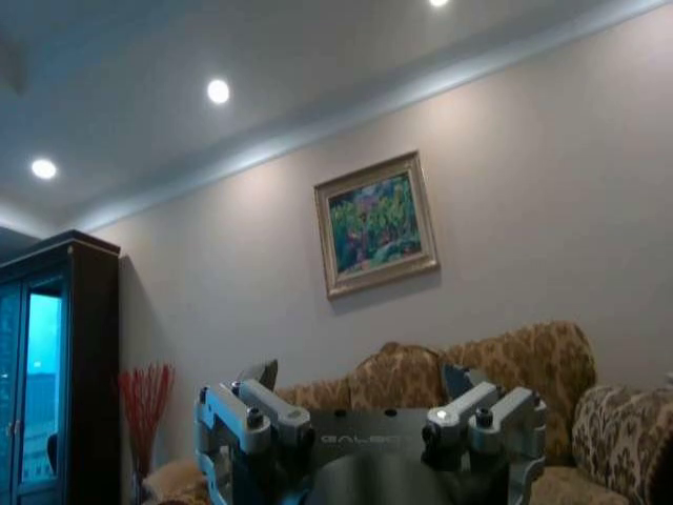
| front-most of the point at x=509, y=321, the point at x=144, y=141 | The point at x=509, y=321. |
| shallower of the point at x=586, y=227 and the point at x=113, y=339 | The point at x=586, y=227. |
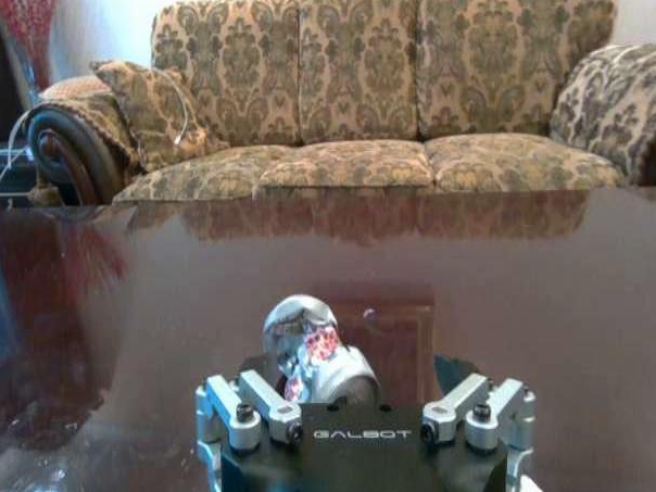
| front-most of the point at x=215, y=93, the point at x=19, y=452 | The point at x=19, y=452. |
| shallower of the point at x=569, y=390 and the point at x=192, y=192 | The point at x=569, y=390. |
